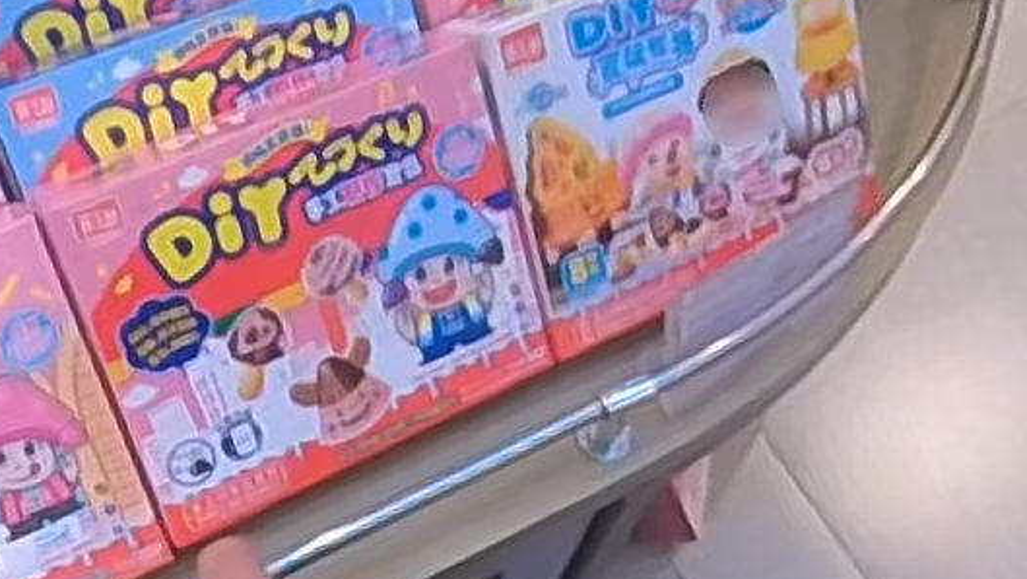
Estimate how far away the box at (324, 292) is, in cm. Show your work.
Edge pixels: (103, 379), (520, 206)
Real size ≈ 15.5 cm
Size in the image = √((520 − 103)² + (379 − 206)²) = 451 px
Focal length ≈ 1380 px
Depth = focal length × real size / size in the image = 1380 × 15.5 / 451 = 47.4 cm
